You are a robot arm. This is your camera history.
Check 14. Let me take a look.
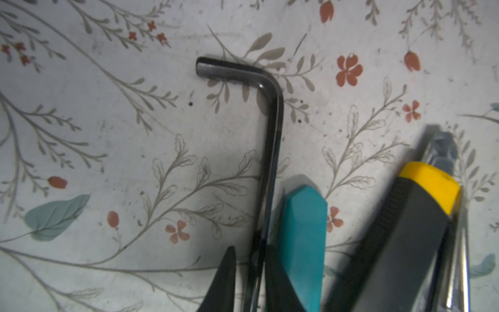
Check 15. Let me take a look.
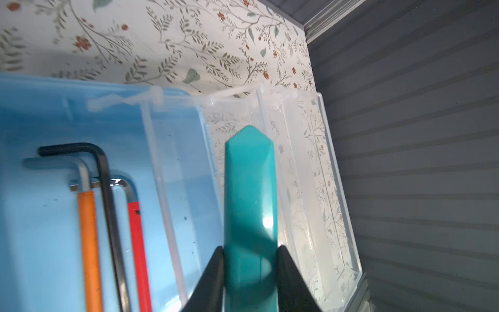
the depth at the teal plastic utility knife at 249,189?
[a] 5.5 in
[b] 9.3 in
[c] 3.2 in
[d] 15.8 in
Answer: [c]
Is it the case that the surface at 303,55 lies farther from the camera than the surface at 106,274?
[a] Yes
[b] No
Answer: [a]
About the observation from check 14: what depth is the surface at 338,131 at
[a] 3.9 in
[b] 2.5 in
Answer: [a]
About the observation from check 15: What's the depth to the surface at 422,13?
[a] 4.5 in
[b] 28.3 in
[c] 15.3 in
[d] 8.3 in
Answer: [c]
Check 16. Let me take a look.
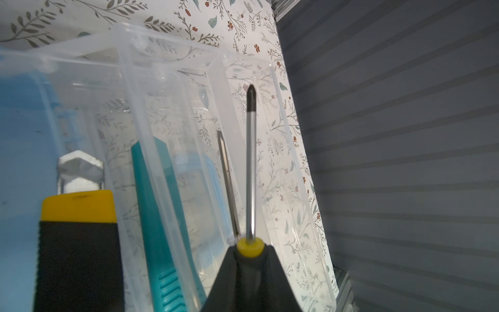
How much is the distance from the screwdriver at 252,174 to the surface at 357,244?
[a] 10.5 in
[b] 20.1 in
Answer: [b]
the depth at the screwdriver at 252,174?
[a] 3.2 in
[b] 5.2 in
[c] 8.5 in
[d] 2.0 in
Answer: [a]
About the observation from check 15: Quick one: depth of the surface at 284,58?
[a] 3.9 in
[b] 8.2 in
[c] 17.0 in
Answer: [c]
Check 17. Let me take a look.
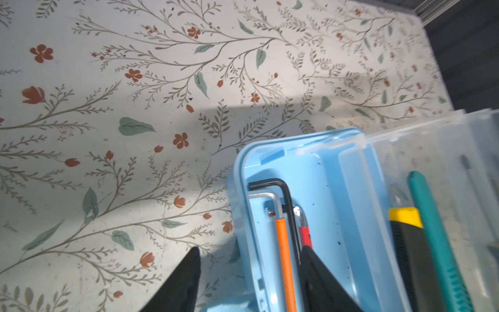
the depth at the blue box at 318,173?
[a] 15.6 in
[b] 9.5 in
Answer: [b]
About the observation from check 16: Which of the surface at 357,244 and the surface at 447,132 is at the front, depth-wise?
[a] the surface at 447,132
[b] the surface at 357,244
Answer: [a]
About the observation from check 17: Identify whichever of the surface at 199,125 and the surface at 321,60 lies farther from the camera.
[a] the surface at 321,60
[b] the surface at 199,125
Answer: [a]
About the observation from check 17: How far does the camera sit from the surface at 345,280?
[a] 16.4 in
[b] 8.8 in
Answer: [b]
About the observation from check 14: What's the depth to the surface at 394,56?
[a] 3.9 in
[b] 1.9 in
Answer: [a]
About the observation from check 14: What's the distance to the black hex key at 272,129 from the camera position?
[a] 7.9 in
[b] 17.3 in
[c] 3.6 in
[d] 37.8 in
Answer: [c]
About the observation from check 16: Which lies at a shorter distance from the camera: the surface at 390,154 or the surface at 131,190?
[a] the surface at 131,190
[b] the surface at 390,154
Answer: [a]
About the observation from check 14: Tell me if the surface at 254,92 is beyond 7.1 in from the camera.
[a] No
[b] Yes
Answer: [a]
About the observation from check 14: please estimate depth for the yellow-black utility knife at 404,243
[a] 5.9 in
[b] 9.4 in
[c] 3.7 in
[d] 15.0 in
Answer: [c]
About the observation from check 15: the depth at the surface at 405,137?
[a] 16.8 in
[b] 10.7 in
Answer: [a]
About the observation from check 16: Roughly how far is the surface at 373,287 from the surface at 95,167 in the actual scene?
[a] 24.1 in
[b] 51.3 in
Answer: [a]
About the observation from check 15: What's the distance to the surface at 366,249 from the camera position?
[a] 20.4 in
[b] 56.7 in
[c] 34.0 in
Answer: [a]
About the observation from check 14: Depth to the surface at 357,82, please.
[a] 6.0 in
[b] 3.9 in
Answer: [b]
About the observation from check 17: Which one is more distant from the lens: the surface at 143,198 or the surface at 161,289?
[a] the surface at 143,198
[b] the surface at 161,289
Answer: [a]
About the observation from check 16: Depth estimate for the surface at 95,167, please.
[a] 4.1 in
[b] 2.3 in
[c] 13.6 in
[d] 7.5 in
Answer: [a]
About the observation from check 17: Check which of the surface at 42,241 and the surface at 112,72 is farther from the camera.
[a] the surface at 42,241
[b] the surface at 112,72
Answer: [b]
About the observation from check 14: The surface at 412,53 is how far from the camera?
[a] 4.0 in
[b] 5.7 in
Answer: [a]
